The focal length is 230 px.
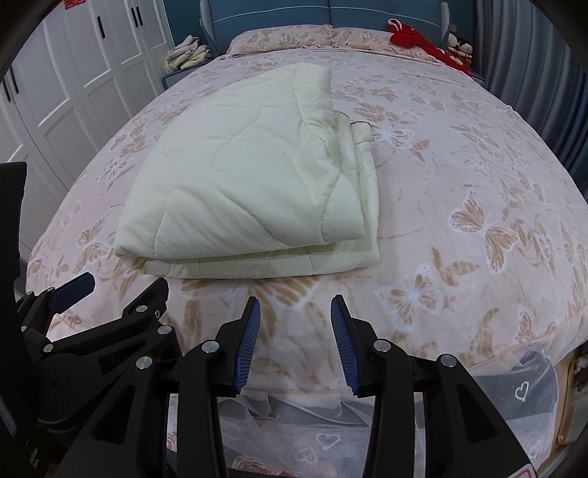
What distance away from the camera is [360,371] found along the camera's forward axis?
0.221 feet

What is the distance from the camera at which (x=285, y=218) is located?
149 millimetres

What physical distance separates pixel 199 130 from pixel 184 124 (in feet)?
0.125

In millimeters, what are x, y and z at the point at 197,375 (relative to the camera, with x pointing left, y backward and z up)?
(32, -60, -41)

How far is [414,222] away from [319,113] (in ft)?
0.537

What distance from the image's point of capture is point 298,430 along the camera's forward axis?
153 millimetres

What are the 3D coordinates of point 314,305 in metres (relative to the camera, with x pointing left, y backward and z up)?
(-0.017, -0.205, -0.054)

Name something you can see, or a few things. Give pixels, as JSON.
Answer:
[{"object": "pillow", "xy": [279, 37]}]

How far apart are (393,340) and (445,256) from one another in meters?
0.114

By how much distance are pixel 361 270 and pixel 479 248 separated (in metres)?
0.162

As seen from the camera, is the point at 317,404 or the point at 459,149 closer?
the point at 317,404

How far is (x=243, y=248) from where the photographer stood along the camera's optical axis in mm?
167

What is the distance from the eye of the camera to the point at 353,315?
19.7 centimetres

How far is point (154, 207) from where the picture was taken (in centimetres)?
16.2

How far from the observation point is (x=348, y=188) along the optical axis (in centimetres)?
14.6

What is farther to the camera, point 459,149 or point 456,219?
point 459,149

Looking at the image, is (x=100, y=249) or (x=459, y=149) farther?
(x=459, y=149)

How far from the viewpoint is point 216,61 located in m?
1.034
